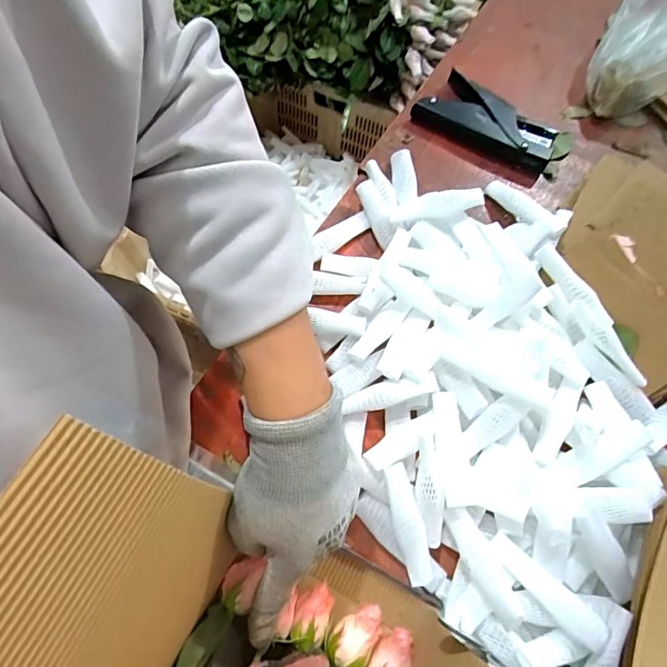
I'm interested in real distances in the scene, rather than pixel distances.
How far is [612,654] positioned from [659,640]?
0.044 metres

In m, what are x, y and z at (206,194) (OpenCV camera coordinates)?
(-0.064, -0.070, 0.237)

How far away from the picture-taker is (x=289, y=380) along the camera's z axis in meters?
0.262

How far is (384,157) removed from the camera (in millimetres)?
513

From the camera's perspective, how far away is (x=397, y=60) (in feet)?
3.456

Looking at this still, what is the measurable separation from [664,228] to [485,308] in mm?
202

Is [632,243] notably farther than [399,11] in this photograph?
No

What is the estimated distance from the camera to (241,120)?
25.4 centimetres

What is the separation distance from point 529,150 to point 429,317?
0.234m

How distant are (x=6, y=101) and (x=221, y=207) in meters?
0.099

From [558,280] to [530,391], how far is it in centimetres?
12.4

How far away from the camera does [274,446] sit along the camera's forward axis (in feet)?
0.836

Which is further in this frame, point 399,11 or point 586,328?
point 399,11

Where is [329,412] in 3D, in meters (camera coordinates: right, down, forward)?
(-0.002, 0.044, 0.261)

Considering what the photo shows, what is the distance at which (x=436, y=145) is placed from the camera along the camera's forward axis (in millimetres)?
523

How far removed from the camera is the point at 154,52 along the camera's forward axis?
218mm

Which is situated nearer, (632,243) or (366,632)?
(366,632)

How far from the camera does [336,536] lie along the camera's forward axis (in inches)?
11.62

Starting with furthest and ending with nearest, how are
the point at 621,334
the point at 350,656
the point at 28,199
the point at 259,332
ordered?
the point at 621,334 > the point at 350,656 > the point at 259,332 > the point at 28,199

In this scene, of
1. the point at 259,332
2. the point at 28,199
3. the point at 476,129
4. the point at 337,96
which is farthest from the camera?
the point at 337,96

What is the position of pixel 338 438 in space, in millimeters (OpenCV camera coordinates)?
(3, 61, 273)

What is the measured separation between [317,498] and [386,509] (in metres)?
0.128

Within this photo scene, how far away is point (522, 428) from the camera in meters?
0.408
